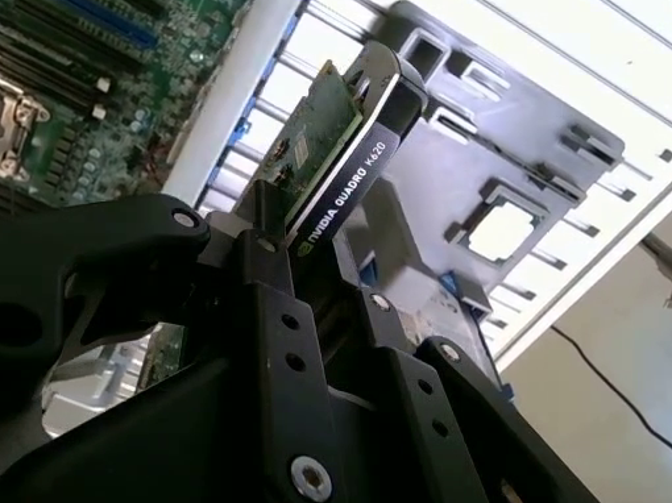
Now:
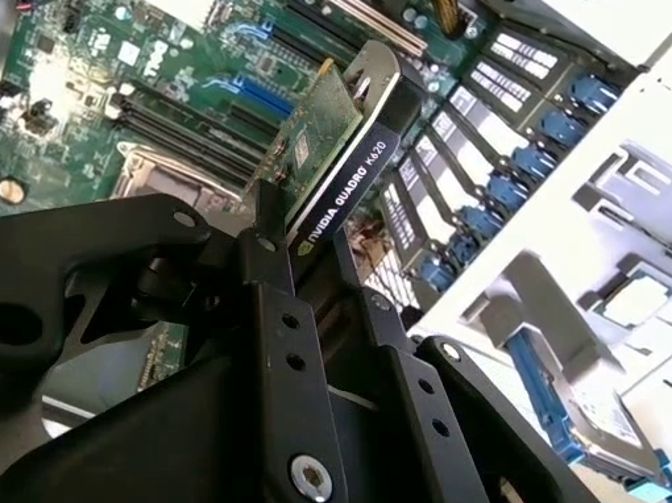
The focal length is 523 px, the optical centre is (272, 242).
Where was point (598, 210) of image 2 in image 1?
[437, 119]
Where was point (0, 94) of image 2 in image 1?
out of view
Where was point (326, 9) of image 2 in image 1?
out of view
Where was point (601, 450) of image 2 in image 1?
hidden
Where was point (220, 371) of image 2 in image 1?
on the gripper
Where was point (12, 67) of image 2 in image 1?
out of view
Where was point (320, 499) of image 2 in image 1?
on the gripper
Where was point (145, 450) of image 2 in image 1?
on the gripper
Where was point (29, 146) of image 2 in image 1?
out of view
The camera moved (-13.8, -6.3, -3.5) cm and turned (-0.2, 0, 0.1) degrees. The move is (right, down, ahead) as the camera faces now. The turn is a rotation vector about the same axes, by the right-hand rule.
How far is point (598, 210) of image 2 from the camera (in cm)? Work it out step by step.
Same point in image 1: (437, 119)
Lens distortion: small
With the camera's turn undone = (437, 119) rotated by (0.2, 0, -0.1) degrees = (437, 117)
Shift in x = 437 − 598 = -161 px
Pixels from centre = 437 − 272 = 165 px
Depth = (focal length × move right − pixels from centre × move ahead) / shift = (523 × (-13.8) − 165 × (-3.5)) / (-161) = (-7217.4 − (-577.5)) / (-161) = -6639.9 / (-161) = 41.2 cm
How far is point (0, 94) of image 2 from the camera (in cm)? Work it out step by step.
Same point in image 1: out of view, so can't triangulate
Estimated depth ≈ 36.7 cm
